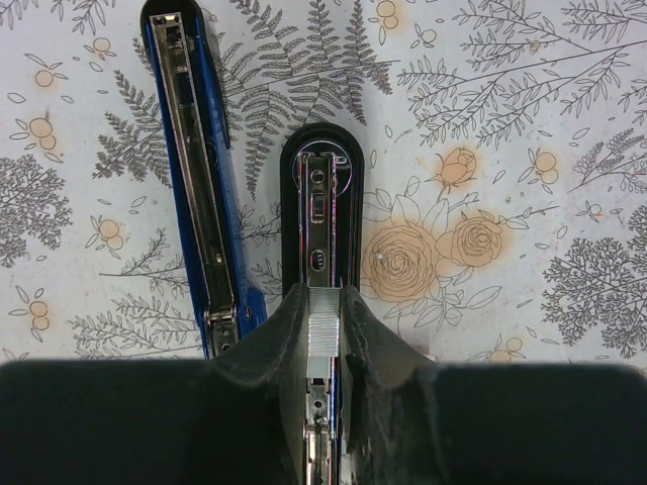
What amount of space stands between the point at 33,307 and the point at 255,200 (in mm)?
135

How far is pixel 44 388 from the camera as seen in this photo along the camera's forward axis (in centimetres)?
3.3

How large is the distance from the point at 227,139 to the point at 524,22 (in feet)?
0.505

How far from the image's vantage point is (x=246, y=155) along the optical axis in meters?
0.199

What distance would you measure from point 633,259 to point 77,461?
252mm

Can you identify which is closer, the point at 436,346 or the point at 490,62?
the point at 490,62

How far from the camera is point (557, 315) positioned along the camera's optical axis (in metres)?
0.211

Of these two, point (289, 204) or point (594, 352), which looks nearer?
point (289, 204)

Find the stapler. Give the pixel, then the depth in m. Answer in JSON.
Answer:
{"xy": [196, 182], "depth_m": 0.176}

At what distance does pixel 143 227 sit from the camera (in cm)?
20.5

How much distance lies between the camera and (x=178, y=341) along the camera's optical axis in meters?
0.215

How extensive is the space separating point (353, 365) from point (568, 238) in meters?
0.176

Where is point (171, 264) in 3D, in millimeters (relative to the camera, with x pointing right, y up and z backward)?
(-82, -9, -208)

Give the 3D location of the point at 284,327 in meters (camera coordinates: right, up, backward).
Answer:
(-0.011, -0.020, -0.100)

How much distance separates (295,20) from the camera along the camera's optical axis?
0.189m

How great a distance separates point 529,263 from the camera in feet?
0.678

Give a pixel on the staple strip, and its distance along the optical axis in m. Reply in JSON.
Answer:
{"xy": [324, 319], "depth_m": 0.154}

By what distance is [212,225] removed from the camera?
18.0cm
